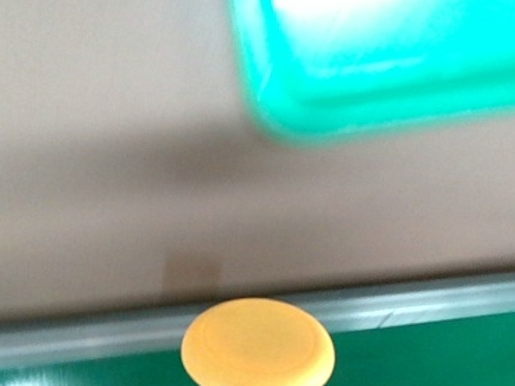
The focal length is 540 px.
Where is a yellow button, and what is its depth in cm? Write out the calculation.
Pixel: (258, 353)
Edges: (182, 352), (334, 352)
Apparent size = 334 − 182 = 152 px
Physical size ≈ 3.8 cm
Depth = focal length × physical size ÷ apparent size = 540 × 3.8 ÷ 152 = 13.5 cm
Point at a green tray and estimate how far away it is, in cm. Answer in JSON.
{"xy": [367, 25], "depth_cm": 24.3}
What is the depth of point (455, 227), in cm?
27.6
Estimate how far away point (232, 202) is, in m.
0.270
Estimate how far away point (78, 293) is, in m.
0.285
